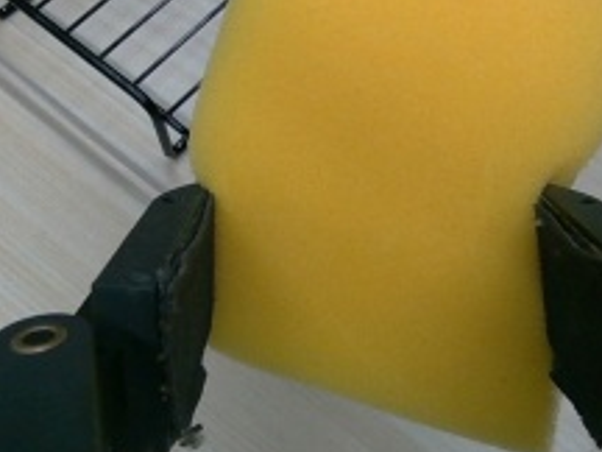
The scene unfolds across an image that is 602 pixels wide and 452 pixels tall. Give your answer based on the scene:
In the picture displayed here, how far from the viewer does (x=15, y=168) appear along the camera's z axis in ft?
0.80

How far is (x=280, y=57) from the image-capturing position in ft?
0.32

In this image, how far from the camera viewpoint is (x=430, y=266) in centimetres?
9.6

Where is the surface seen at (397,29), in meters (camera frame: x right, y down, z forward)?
(0.015, -0.031, 0.094)

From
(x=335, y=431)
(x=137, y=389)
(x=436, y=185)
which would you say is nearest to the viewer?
(x=137, y=389)

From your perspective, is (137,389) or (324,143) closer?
(137,389)

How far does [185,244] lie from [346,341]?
0.105ft

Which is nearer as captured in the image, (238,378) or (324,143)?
(324,143)

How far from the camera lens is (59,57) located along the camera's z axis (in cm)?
26.2

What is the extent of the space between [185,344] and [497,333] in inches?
1.90

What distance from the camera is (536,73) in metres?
0.09

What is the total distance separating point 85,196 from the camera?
0.24 m

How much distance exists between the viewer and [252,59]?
10.0 centimetres

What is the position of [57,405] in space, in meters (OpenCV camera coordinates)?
(-0.023, 0.017, 0.059)

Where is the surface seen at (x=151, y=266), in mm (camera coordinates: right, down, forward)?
(-18, 5, 75)

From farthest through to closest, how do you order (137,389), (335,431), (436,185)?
(335,431) > (436,185) > (137,389)

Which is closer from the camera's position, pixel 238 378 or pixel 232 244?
pixel 232 244

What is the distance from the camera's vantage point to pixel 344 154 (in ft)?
0.32

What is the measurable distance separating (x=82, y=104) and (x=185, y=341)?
0.20 meters

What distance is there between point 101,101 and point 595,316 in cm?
22.5

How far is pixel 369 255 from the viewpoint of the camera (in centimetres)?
9.7

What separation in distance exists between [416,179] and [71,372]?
0.06 m

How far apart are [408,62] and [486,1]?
0.02 m
